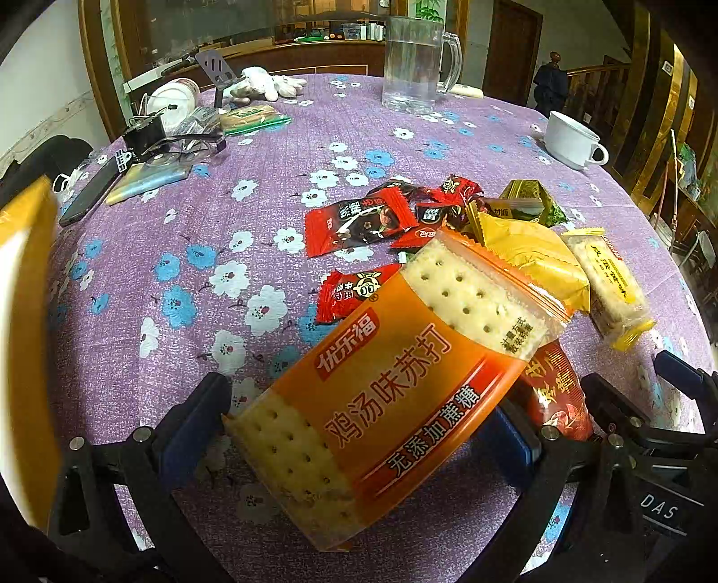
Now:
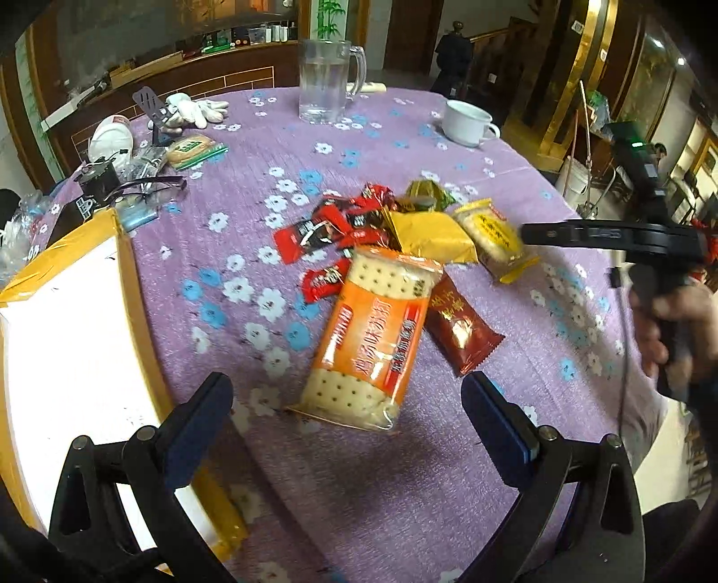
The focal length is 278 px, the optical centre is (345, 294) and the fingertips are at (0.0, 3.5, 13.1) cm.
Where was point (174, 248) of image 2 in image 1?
[178, 213]
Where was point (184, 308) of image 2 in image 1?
[148, 289]
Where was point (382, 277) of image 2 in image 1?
[460, 291]
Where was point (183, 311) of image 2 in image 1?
[146, 293]
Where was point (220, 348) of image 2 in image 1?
[168, 357]
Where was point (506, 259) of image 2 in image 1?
[621, 314]
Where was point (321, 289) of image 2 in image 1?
[345, 304]
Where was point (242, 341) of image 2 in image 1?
[203, 355]
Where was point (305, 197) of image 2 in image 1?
[364, 179]
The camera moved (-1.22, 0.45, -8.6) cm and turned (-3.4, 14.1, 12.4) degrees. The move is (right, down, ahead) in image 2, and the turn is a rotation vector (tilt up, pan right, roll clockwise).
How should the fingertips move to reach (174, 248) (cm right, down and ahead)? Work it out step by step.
Same point in image 1: (178, 213)
Lens distortion: significant, but it mostly cancels in the depth
Without the rotation = (178, 213) rotated by (3.4, -14.1, -12.4) degrees = (41, 230)
Parallax in x = 41 - 174 = -133 px
Pixels from centre = 41 - 345 = -304 px
Depth = (focal length * move right - pixels from centre * move ahead) / parallax = (278 * (-1.22) - (-304) * (-8.6)) / (-133) = (-339.16 - 2614.4) / (-133) = -2953.56 / (-133) = 22.2 cm
Right of the camera ~ -16.0 cm
Down from the camera ~ -4.3 cm
Offset = (right, down, depth) - fingertips = (-16.0, -4.3, 22.2) - (0.0, 3.5, 13.1) = (-16.0, -7.8, 9.1) cm
If I closed now, would that point be between the fingertips? no
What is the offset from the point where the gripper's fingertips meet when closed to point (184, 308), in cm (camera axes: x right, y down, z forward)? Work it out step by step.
Same point in image 1: (148, 289)
Lens distortion: too large to triangulate
Depth by eye ~ 17.6 cm
Right of the camera ~ -11.6 cm
Down from the camera ~ 1.0 cm
Offset = (right, down, depth) - fingertips = (-11.6, 1.0, 17.6) - (0.0, 3.5, 13.1) = (-11.6, -2.5, 4.5) cm
If I closed now, would that point be between the fingertips? no
